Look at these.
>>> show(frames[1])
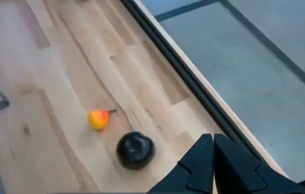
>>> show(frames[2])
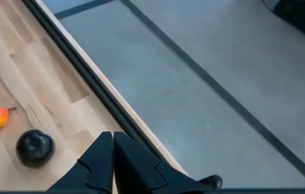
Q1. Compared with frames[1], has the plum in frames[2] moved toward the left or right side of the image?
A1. left

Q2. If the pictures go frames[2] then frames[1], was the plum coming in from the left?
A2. yes

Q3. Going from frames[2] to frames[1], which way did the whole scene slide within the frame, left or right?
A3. right

